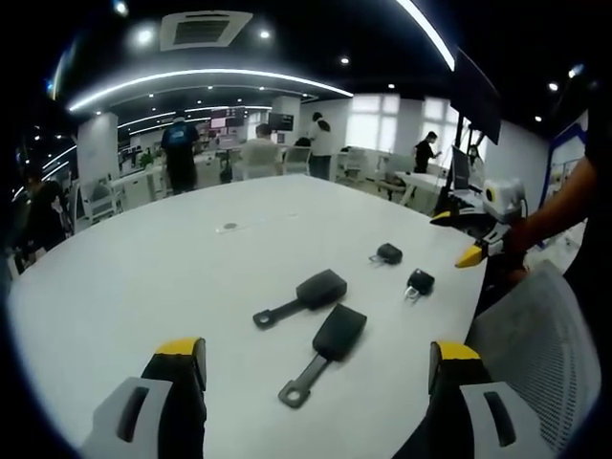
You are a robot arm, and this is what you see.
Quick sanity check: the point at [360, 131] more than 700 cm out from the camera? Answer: No.
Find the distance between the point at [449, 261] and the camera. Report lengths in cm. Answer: 46.0 cm.
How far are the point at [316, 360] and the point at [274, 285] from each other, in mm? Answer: 163 mm.
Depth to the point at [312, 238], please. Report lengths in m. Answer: 0.514 m.
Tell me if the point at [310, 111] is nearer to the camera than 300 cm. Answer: No.
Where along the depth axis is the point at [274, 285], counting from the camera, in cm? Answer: 35.2 cm.
